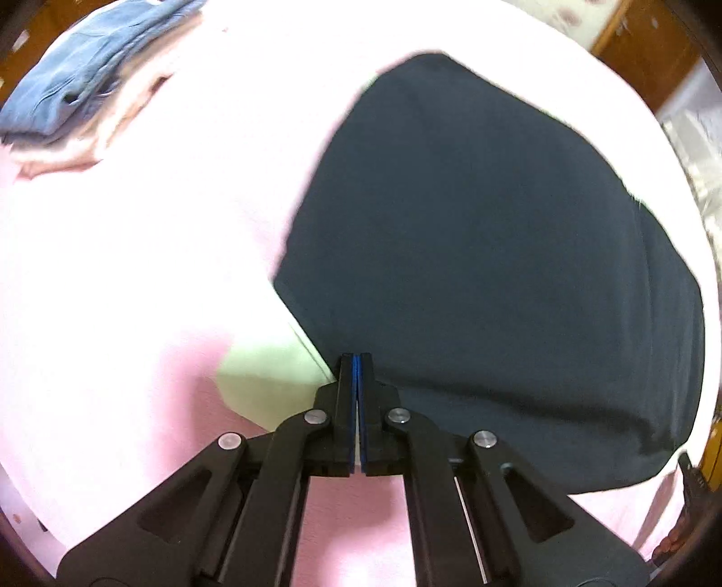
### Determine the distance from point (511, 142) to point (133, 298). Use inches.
11.3 inches.

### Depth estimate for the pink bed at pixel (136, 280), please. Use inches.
5.3 inches.

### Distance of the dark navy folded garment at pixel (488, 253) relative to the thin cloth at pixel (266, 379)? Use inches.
5.6 inches.

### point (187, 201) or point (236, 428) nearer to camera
Point (236, 428).

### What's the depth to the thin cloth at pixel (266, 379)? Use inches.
5.3 inches.

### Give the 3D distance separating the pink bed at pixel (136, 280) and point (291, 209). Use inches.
4.4 inches.

